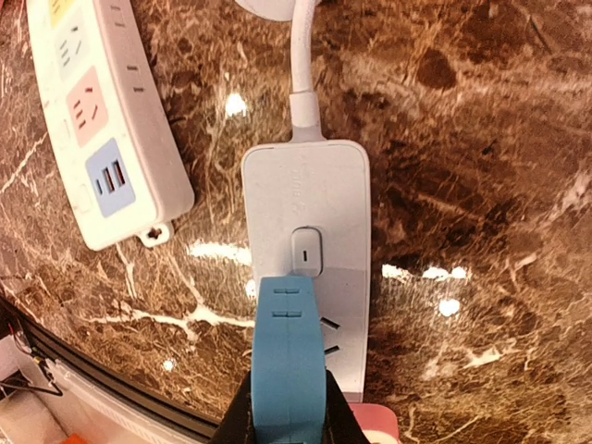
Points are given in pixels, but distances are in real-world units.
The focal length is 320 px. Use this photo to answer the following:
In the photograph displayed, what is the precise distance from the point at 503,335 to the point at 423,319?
0.043 metres

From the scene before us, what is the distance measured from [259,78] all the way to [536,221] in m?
0.135

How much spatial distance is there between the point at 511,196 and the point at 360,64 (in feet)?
0.266

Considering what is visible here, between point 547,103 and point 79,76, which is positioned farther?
point 79,76

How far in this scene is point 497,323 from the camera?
122 millimetres

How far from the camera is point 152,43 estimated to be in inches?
5.67

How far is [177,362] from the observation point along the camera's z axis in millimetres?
218

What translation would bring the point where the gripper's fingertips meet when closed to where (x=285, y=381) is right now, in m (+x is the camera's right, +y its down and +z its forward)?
(-0.001, -0.017, -0.030)

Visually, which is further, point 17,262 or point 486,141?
point 17,262

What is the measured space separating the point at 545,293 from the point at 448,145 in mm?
83

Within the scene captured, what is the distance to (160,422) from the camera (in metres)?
0.271

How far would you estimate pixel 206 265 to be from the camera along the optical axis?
0.569 feet

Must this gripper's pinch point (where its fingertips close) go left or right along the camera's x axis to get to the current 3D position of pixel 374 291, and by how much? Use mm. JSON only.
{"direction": "right", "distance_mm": 40}

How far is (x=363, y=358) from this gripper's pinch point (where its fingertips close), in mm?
36

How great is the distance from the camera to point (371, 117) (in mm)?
119

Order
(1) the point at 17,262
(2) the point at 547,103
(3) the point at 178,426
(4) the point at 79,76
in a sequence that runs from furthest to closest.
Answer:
(1) the point at 17,262
(3) the point at 178,426
(4) the point at 79,76
(2) the point at 547,103

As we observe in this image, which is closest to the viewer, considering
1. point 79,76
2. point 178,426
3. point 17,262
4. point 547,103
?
point 547,103

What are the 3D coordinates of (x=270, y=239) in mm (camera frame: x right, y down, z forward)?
(-6, 6, 113)

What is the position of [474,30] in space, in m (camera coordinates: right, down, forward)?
(0.072, -0.074, 0.092)

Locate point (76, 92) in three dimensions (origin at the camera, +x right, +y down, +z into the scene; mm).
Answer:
(-115, -71, 136)

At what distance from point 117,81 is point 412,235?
15.2 cm

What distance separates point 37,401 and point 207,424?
72.9 cm

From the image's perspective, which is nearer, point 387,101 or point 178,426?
point 387,101

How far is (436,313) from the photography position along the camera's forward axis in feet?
0.434

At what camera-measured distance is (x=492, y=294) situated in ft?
0.393

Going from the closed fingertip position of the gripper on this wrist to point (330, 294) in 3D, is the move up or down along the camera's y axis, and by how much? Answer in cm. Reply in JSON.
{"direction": "up", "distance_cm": 2.6}

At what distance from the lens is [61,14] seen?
0.126 m
